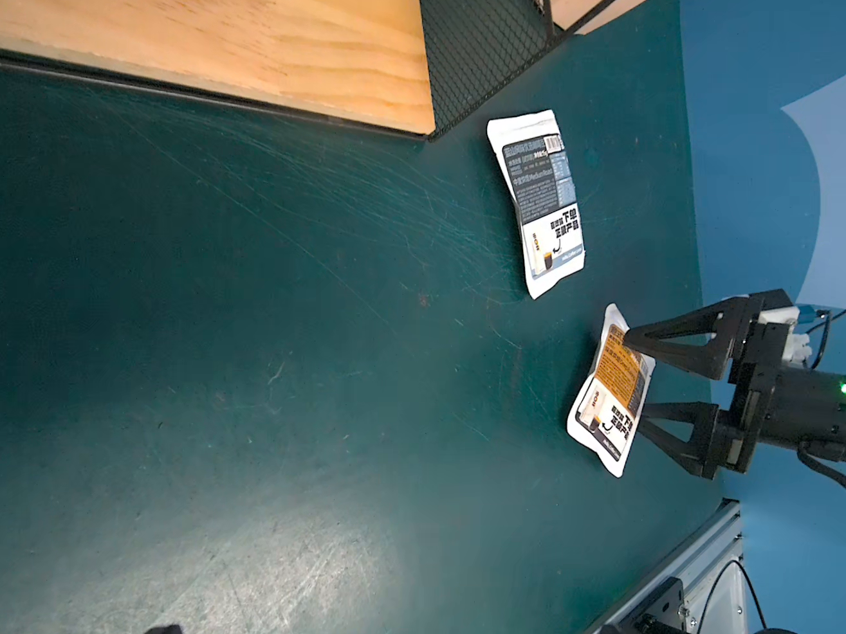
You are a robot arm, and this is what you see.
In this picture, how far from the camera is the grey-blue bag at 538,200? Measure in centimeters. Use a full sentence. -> Relative to the camera, the grey-blue bag at 538,200 sits at a depth of 32.9 centimeters.
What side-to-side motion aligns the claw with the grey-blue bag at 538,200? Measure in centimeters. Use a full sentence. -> Seen from the wrist camera, the grey-blue bag at 538,200 is offset from the fingertips by 11.3 centimeters to the right.
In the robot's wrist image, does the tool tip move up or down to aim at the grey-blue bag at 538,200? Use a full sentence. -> In the wrist camera frame, the gripper points at the grey-blue bag at 538,200 by going up.
